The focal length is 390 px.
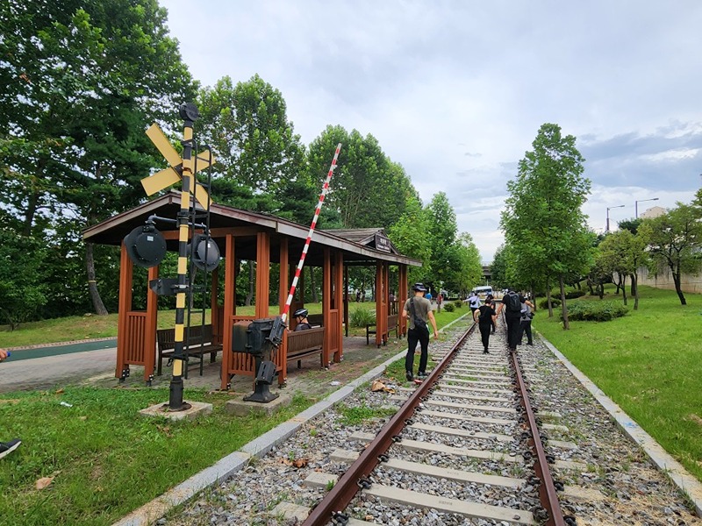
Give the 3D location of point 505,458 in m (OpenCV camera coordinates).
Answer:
(1.63, 2.06, 4.14)

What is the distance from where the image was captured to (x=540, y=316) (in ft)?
90.0

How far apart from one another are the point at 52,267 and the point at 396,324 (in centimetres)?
1861

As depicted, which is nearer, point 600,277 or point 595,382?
point 595,382

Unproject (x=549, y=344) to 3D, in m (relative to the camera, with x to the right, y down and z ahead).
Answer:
(6.61, 2.73, 13.07)

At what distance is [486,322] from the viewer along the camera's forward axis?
11609 millimetres

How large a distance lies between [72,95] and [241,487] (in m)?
20.5

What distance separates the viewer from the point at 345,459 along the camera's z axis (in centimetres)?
400

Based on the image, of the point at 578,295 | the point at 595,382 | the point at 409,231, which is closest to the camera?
the point at 595,382

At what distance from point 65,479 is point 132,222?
5.39 meters

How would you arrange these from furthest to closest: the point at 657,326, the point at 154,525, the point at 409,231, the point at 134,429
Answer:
the point at 409,231, the point at 657,326, the point at 134,429, the point at 154,525

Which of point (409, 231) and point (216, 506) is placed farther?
point (409, 231)

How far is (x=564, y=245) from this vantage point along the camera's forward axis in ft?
53.8

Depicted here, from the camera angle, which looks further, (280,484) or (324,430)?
(324,430)

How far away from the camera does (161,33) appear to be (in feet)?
72.9

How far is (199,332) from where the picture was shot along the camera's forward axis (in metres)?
9.48

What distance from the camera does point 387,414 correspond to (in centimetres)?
549

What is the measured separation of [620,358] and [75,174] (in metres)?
22.2

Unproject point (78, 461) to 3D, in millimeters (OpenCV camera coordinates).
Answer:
(-2660, 1941, 3840)

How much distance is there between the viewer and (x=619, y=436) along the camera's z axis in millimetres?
4863

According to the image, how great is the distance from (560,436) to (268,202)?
21.6 meters

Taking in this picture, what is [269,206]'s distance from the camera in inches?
954

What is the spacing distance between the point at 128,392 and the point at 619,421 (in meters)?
7.45
